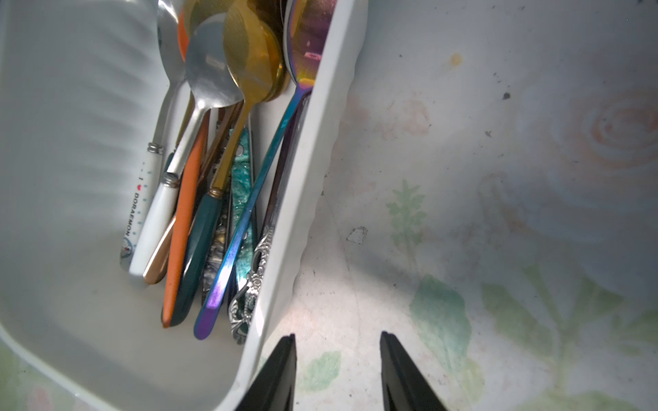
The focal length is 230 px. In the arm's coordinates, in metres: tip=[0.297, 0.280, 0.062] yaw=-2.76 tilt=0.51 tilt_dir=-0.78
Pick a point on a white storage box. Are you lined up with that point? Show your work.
White storage box: at (83, 80)
Spot straight below the gripper: (348, 298)
Offset right in the image: about -0.138 m
Offset up in the image: about 0.117 m
Image right, in the arm's axes = (cos(yaw), sin(yaw)) = (cos(-2.76), sin(-2.76)) = (-0.928, -0.372)
Image up, in the arm's axes = (-sin(yaw), cos(yaw)) = (0.372, -0.928)
Move = offset right * image right + offset up * image up = -0.138 * (-0.928, -0.372) + 0.117 * (0.372, -0.928) = (0.172, -0.057) m
Target = tip + move = (0.297, 0.280) + (0.172, -0.057) = (0.469, 0.223) m
Distance to move = sqrt(0.172^2 + (-0.057)^2) = 0.181 m
Lined up (within 0.02 m)? 0.181 >= 0.02, so no
